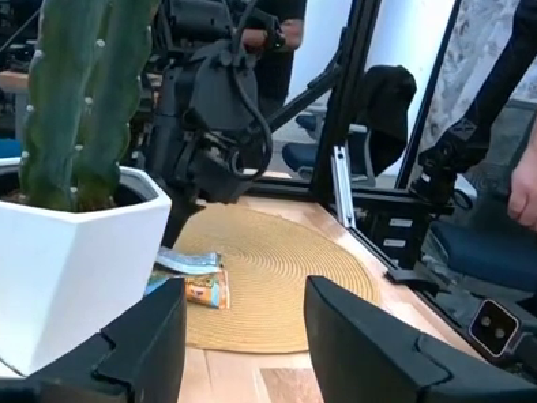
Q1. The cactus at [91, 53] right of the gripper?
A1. no

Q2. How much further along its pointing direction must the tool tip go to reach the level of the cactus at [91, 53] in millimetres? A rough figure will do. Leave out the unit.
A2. 175

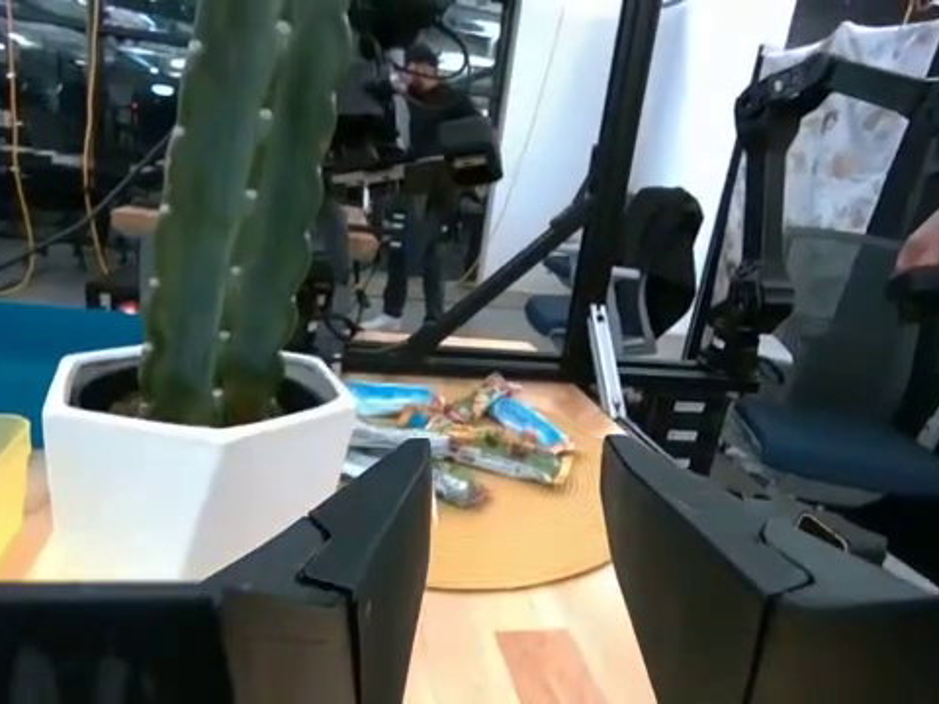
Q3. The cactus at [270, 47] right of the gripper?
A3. no

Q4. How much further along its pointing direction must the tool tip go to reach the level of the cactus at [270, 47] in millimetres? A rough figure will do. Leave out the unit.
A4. 178

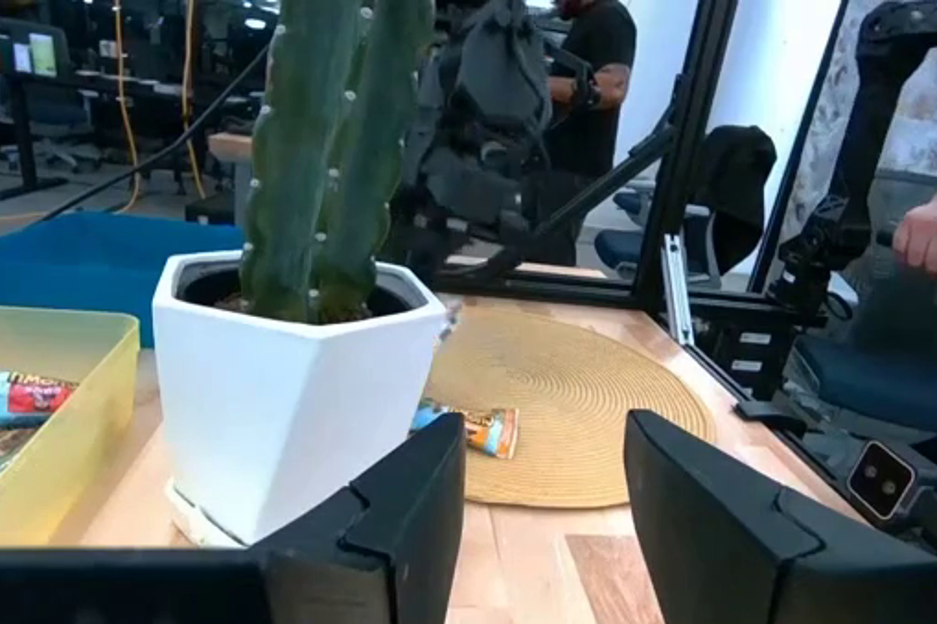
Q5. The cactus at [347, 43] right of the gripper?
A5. no

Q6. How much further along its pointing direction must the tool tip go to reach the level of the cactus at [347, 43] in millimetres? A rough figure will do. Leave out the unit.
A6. 172

